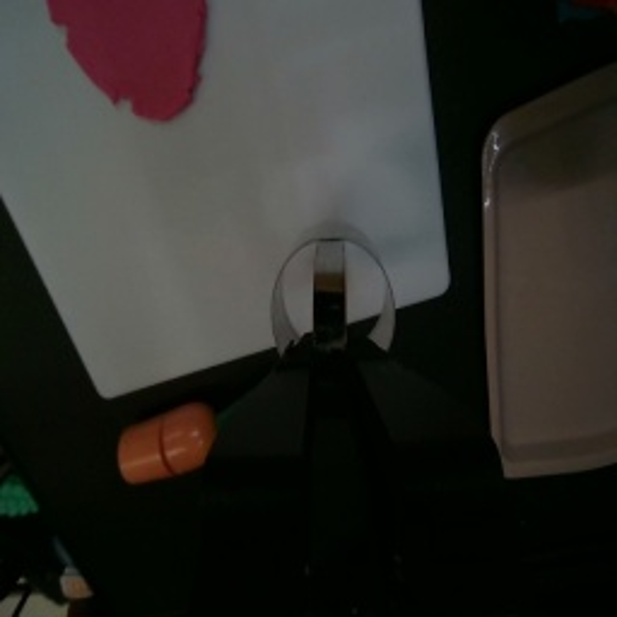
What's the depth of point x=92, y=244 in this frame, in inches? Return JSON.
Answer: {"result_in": 9.6}
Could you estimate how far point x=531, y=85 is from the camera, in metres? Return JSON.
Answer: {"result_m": 0.197}
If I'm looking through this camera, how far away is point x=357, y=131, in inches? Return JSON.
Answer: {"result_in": 8.3}
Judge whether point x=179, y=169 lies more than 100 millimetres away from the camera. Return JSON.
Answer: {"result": true}
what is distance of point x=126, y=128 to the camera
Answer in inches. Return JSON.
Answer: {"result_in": 8.6}
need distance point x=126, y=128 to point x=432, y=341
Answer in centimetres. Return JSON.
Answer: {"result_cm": 21.6}
